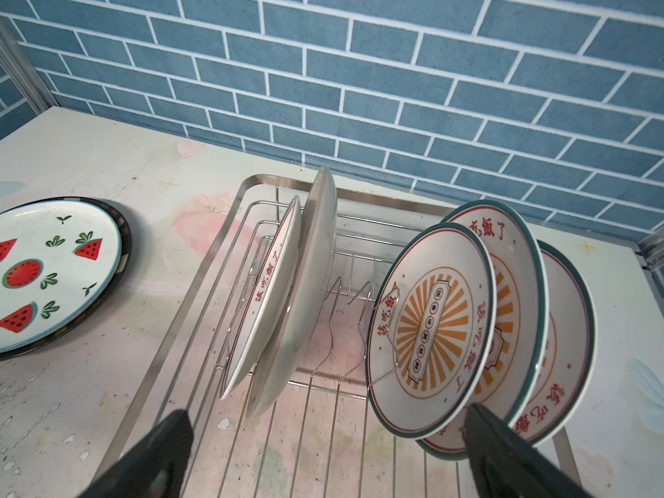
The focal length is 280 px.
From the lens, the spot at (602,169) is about 44.8 cm away.
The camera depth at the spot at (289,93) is 47.2 cm.
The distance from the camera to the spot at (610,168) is 44.4 cm.
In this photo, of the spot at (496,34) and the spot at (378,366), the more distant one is the spot at (496,34).
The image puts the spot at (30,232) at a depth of 37.3 cm.
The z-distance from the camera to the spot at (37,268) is 34.4 cm.
